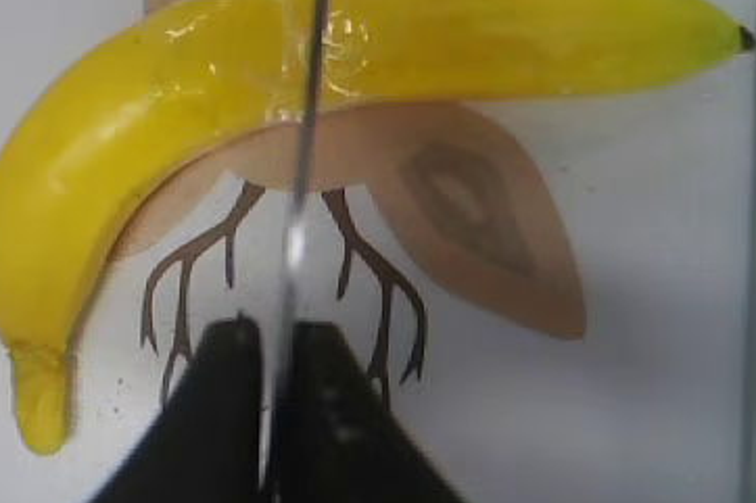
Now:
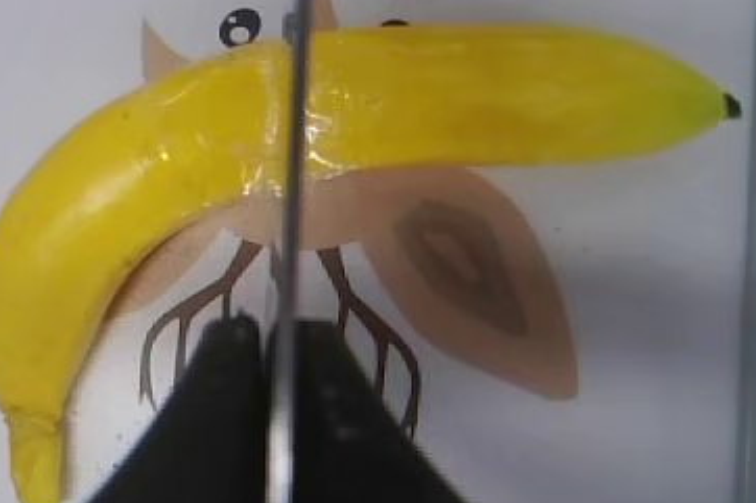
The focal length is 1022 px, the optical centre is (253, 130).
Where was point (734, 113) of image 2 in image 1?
[748, 46]
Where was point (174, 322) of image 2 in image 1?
[176, 264]
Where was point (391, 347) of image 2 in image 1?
[396, 288]
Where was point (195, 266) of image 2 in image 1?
[198, 208]
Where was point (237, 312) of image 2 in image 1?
[242, 252]
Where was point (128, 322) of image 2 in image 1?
[130, 264]
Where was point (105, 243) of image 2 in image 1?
[113, 174]
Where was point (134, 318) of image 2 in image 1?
[136, 260]
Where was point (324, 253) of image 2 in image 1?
[329, 195]
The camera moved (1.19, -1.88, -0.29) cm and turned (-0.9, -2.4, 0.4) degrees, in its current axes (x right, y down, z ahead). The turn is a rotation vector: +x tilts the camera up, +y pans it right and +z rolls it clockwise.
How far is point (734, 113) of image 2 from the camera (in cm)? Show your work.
Match in image 1: (748, 46)
Lens distortion: small
Without the rotation = (748, 46) rotated by (0.9, 2.4, -0.4) degrees = (802, 24)
Shift in y = 24 - 113 = -89 px
Pixels from centre = 24 - 130 = -106 px
Depth = (focal length × move down - pixels from centre × move ahead) / shift = (1022 × (-1.88) - (-106) × (-0.29)) / (-89) = (-1921.36 - 30.74) / (-89) = -1952.1 / (-89) = 21.9 cm
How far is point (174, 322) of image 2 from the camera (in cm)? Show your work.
Match in image 1: (176, 264)
Lens distortion: small
Without the rotation = (176, 264) rotated by (0.9, 2.4, -0.4) degrees = (220, 248)
Shift in y = 248 - 322 = -74 px
Pixels from centre = 248 - 130 = 118 px
Depth = (focal length × move down - pixels from centre × move ahead) / shift = (1022 × (-1.88) - 118 × (-0.29)) / (-74) = (-1921.36 - (-34.22)) / (-74) = -1887.14 / (-74) = 25.5 cm
